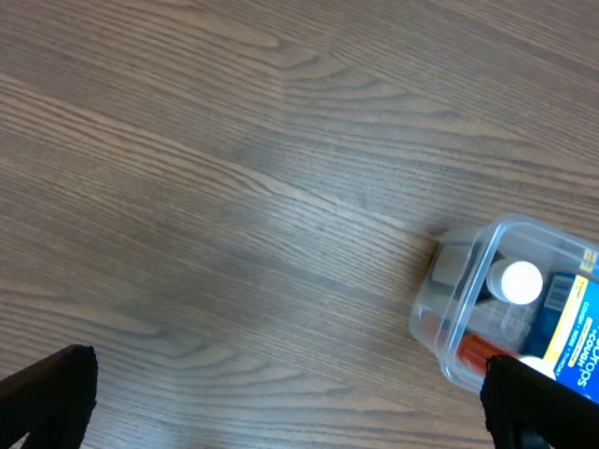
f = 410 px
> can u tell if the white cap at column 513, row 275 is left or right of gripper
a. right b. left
a
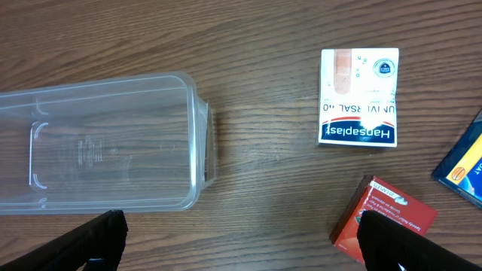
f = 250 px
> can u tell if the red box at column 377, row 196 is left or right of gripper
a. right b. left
a
